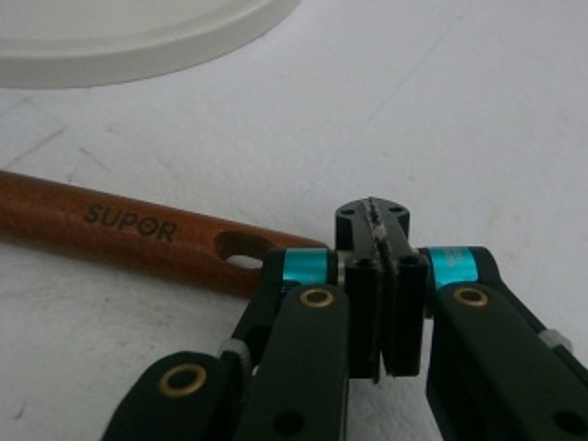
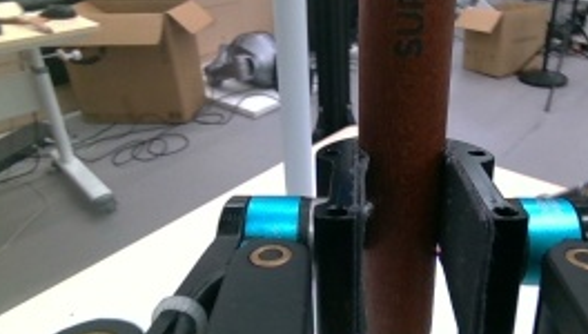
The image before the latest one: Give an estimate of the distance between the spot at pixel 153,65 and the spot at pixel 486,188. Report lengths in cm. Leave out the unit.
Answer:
12.1
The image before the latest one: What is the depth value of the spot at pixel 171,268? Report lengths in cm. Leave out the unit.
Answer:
10.1
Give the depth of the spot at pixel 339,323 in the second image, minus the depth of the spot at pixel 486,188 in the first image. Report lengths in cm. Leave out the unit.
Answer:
-4.6
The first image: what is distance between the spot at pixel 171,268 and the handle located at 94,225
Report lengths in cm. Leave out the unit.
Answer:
2.2
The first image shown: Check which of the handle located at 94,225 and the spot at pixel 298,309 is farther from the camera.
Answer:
handle located at 94,225
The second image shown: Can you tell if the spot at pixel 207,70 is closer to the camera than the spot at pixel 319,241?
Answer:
Nope
